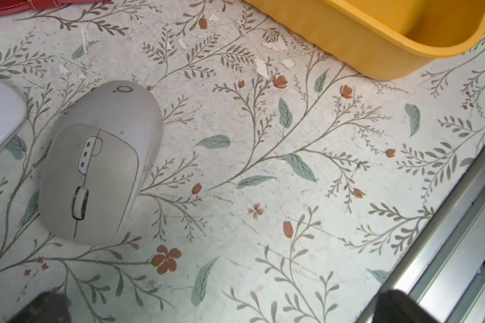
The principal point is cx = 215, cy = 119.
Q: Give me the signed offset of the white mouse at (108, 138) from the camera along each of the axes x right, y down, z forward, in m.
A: (-0.065, 0.009, 0.198)
